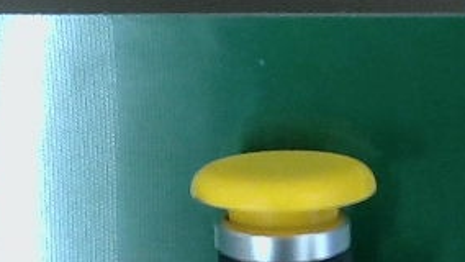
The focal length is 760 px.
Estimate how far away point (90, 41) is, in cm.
18.6
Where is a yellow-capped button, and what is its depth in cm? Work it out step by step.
Location: (275, 194)
Edges: (192, 193), (374, 193)
Span in the image = 374 - 192 = 182 px
True span ~ 4.1 cm
Distance = focal length * true span / span in the image = 760 * 4.1 / 182 = 17.1 cm
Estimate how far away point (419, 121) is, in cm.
18.0
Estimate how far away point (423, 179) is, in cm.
18.2
